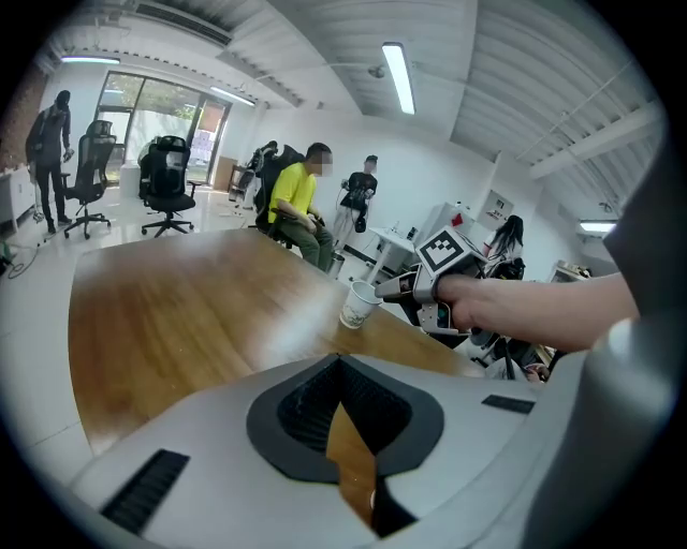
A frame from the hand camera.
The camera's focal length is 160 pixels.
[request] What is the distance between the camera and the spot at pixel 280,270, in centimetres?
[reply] 44.4
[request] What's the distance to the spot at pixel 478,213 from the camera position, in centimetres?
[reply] 204.5
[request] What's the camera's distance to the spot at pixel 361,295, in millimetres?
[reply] 374
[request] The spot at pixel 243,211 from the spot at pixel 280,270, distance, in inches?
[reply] 129.5
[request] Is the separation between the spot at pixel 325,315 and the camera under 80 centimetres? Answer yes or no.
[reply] yes
